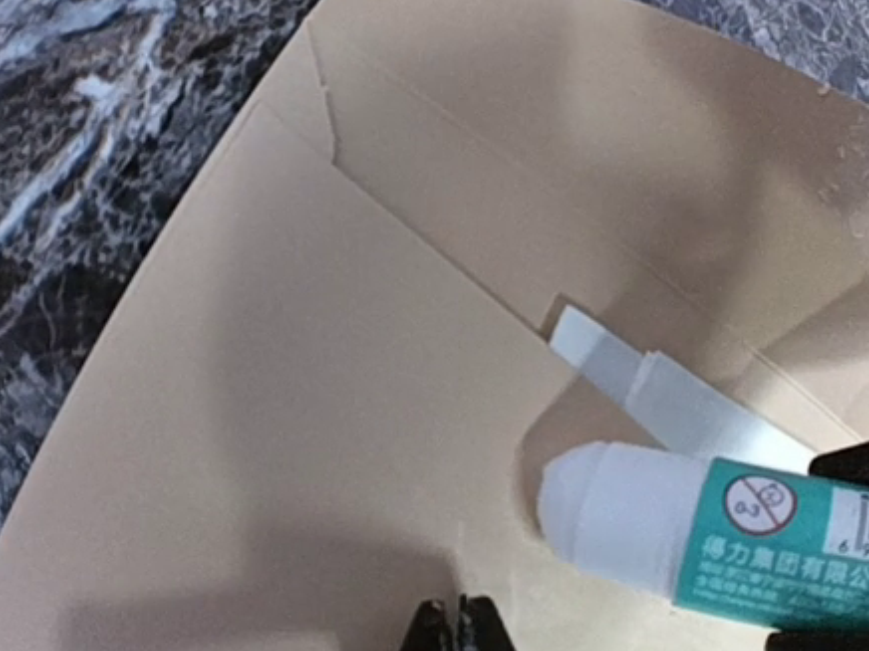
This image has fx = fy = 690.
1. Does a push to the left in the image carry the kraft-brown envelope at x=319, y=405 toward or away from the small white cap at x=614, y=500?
Away from
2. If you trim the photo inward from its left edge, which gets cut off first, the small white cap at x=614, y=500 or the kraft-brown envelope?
The kraft-brown envelope
